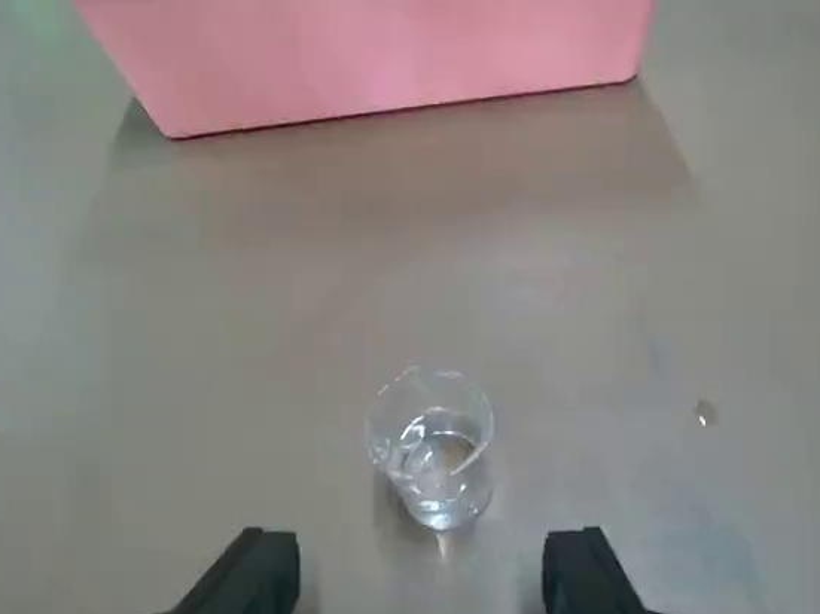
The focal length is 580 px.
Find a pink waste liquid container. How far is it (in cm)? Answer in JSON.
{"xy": [210, 66], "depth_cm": 31.8}
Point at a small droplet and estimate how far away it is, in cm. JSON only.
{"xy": [706, 412], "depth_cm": 21.8}
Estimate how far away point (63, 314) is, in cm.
28.0
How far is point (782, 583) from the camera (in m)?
0.181
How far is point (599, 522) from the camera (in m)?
0.197
